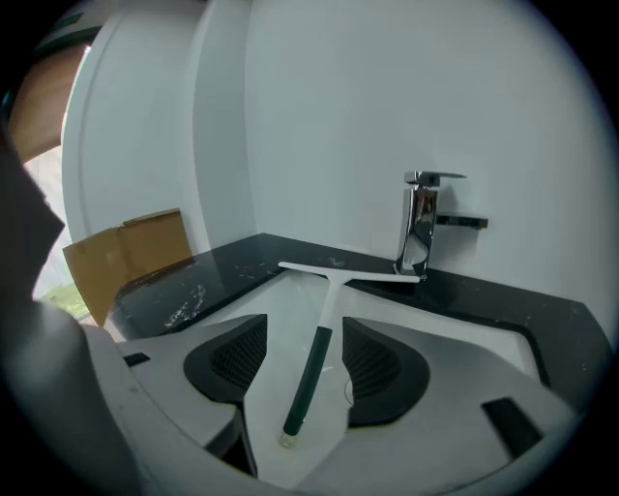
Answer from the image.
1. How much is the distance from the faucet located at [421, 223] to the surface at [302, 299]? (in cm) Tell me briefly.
The distance is about 25.6 centimeters.
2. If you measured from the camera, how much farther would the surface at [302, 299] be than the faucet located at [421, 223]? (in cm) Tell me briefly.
12.1 centimeters, approximately.
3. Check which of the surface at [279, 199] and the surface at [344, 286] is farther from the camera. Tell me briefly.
The surface at [279, 199] is deeper.
